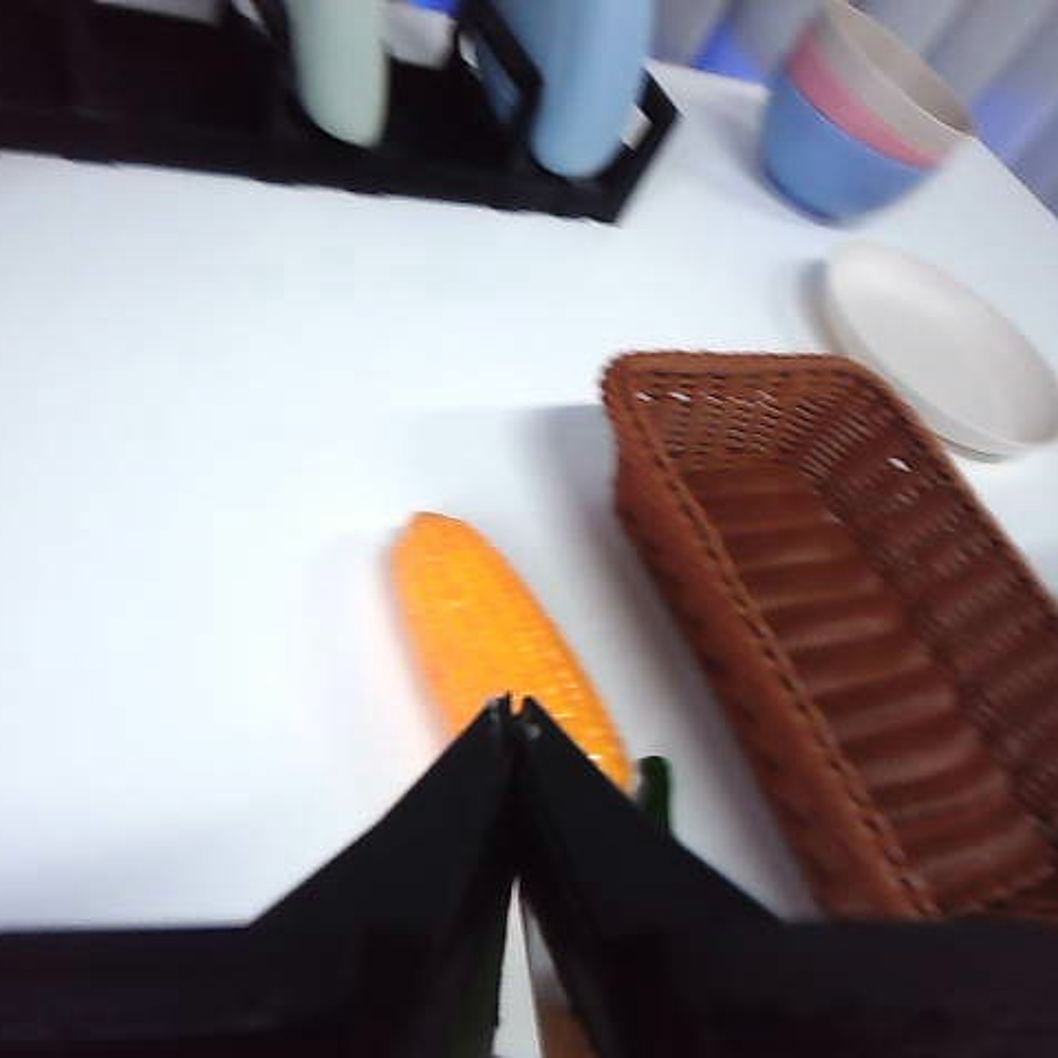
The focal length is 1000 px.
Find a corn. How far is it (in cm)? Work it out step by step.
Location: (501, 644)
Edges: (429, 707), (558, 631)
Apparent size = sqrt((558 - 429)^2 + (707 - 631)^2) = 150 px
True size: about 5.2 cm
Depth = focal length * true size / apparent size = 1000 * 5.2 / 150 = 34.7 cm
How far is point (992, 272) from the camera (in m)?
0.88
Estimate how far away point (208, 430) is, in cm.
40.4
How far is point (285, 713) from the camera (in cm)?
34.3
